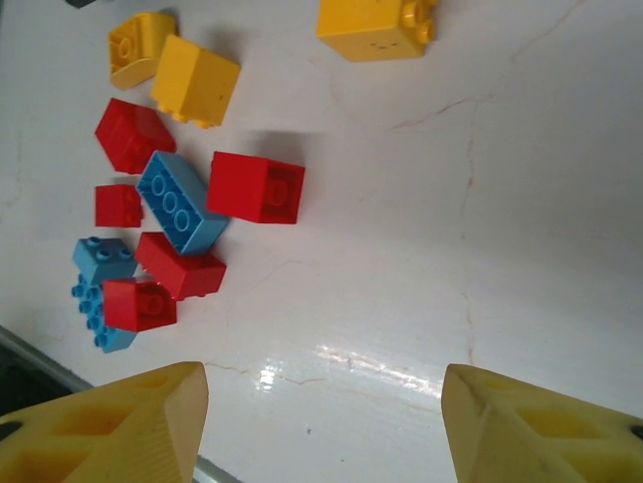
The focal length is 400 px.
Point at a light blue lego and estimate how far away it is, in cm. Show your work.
Position in the image: (171, 186)
Edge pixels: (149, 161), (210, 246)
Size in pixels = √((210 − 149)² + (246 − 161)²) = 105 px
True size ≈ 6.8 cm
Depth = focal length × true size ÷ size in pixels = 400 × 6.8 ÷ 105 = 25.9 cm
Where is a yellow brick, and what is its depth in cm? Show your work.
Position in the image: (365, 30)
Edge pixels: (316, 30), (434, 30)
Size in pixels = 434 − 316 = 118 px
True size ≈ 5.0 cm
Depth = focal length × true size ÷ size in pixels = 400 × 5.0 ÷ 118 = 16.9 cm
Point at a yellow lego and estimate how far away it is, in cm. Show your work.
Position in the image: (195, 81)
Edge pixels: (157, 71), (230, 97)
Size in pixels = √((230 − 157)² + (97 − 71)²) = 77 px
True size ≈ 4.3 cm
Depth = focal length × true size ÷ size in pixels = 400 × 4.3 ÷ 77 = 22.3 cm
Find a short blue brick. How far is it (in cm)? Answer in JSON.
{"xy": [103, 259], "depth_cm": 28.0}
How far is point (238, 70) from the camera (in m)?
0.237
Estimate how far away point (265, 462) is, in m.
0.233
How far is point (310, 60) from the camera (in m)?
0.209
